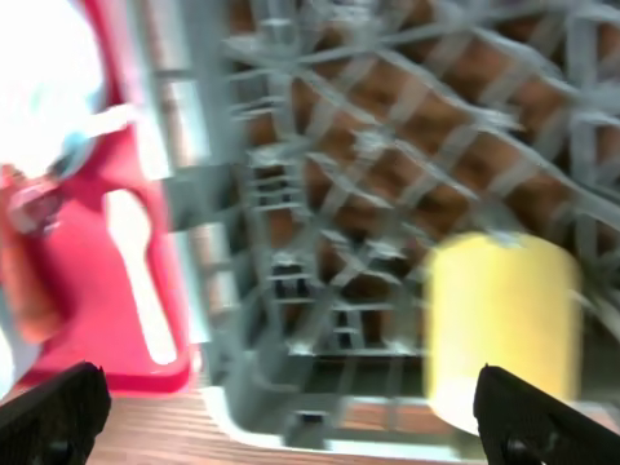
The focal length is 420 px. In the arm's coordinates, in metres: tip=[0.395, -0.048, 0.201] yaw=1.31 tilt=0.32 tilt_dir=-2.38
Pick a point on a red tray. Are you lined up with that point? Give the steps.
Red tray: pixel (78, 257)
Spot straight below the gripper: (369, 208)
Gap right in the picture ≈ -0.261 m
Gap up in the picture ≈ -0.066 m
Picture right, in the arm's axes = (cos(yaw), sin(yaw)) = (cos(1.31), sin(1.31)) = (0.258, 0.966)
Picture up, in the arm's axes = (-sin(yaw), cos(yaw)) = (-0.966, 0.258)
Move = gap right * picture right + gap up * picture up = -0.261 * (0.258, 0.966) + (-0.066) * (-0.966, 0.258) = (-0.004, -0.269) m
Goal = tip + move = (0.395, -0.048) + (-0.004, -0.269) = (0.391, -0.317) m
Distance to move = sqrt((-0.004)^2 + (-0.269)^2) = 0.269 m
Lined up (within 0.02 m)? 0.269 >= 0.02, so no
